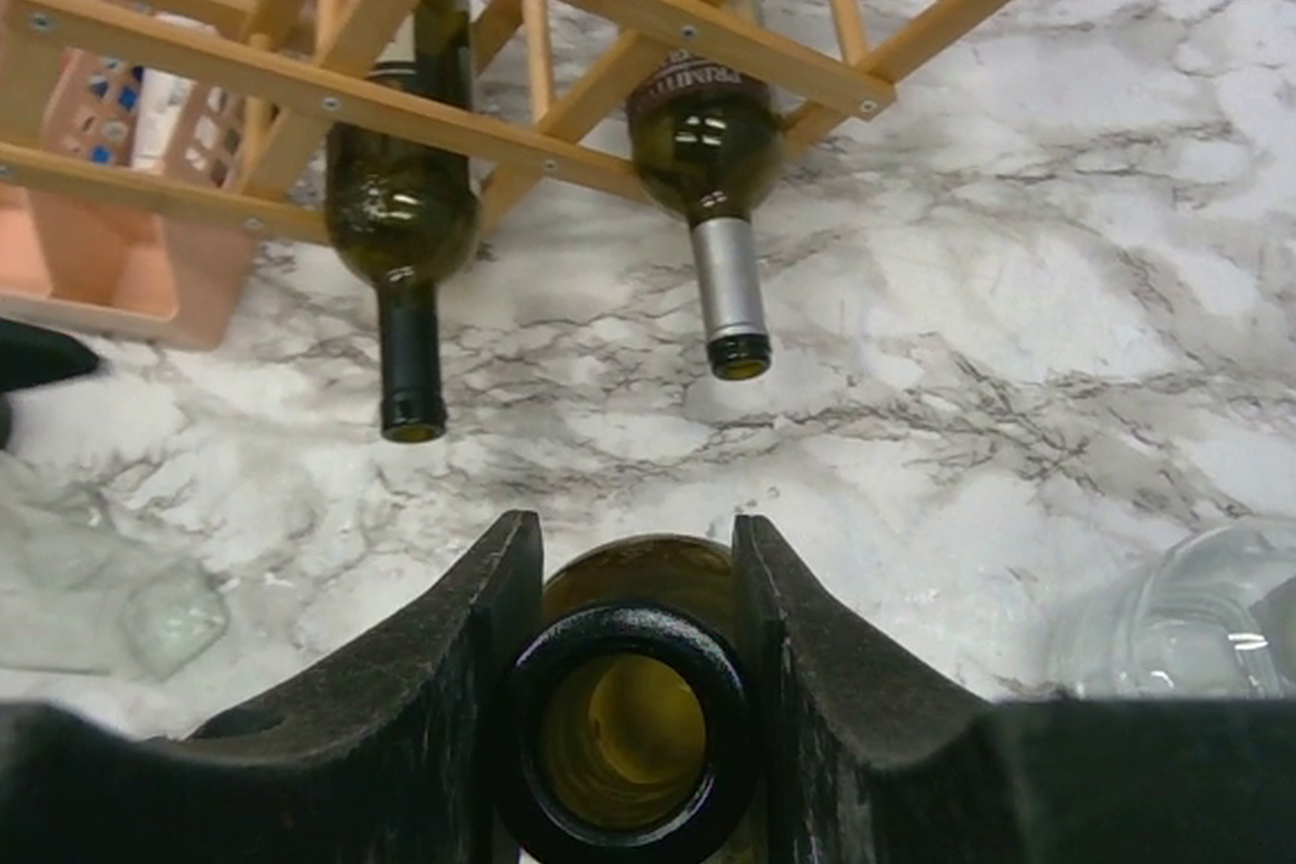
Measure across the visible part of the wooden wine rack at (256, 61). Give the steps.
Actual size ≈ 38.1 cm
Edge pixels: (1, 54), (934, 54)
Size in pixels = 934 − 1 = 933 px
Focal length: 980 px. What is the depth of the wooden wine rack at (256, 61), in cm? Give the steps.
Distance = focal length × actual size ÷ size in pixels = 980 × 38.1 ÷ 933 = 40.0 cm
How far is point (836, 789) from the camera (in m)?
0.066
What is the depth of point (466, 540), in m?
0.498
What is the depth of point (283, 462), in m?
0.528
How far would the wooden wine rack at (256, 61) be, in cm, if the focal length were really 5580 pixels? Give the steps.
Distance = focal length × actual size ÷ size in pixels = 5580 × 38.1 ÷ 933 = 227.9 cm
